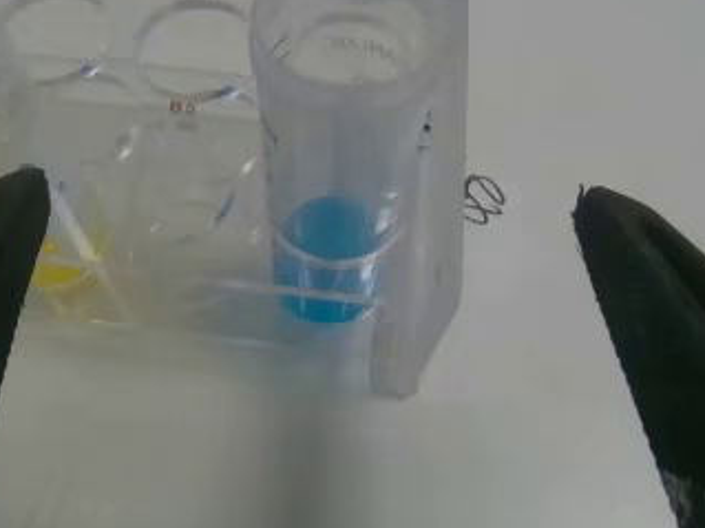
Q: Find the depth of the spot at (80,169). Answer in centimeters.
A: Maybe 22.2cm.
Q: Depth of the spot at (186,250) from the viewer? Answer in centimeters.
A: About 21.2cm from the camera.
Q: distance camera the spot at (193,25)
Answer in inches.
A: Maybe 10.1in.
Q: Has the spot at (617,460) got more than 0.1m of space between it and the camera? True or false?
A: True
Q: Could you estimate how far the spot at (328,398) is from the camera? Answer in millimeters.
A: I'd say 207mm.
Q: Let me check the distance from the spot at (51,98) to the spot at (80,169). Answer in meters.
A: That's roughly 0.034m.
